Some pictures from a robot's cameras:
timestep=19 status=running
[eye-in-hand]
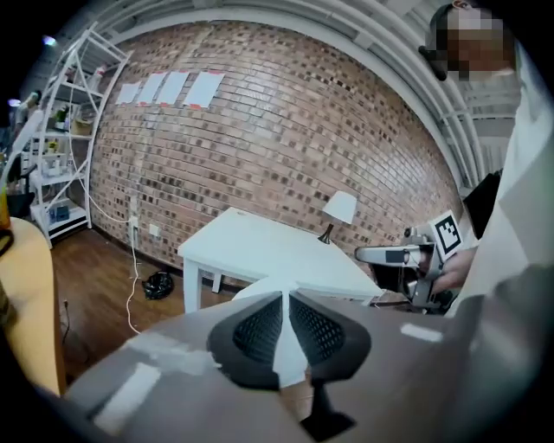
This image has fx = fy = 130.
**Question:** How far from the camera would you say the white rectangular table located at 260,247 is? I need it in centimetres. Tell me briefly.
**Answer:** Around 50.5 cm.

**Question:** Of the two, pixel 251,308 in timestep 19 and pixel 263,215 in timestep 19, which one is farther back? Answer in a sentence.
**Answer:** Pixel 263,215 in timestep 19, it's more distant.

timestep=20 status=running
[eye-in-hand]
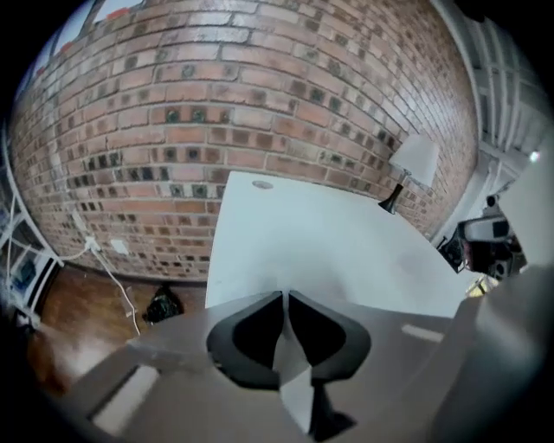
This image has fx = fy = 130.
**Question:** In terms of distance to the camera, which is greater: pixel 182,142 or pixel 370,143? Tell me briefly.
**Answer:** Farther: pixel 370,143

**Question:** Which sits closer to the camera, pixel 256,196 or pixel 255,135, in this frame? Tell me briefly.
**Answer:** Going with pixel 256,196.

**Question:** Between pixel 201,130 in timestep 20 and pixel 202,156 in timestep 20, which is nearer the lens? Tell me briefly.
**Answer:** Pixel 201,130 in timestep 20, by the look of it.

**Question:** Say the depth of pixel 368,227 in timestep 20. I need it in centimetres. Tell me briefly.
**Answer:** About 30.9 cm.

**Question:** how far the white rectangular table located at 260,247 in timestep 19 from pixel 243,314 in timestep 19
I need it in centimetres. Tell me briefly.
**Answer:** Just about 44.8 cm.

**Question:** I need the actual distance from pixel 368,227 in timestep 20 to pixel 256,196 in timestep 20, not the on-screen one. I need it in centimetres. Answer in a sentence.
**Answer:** I get 29.2 cm.

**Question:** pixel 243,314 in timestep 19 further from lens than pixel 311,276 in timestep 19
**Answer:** nope

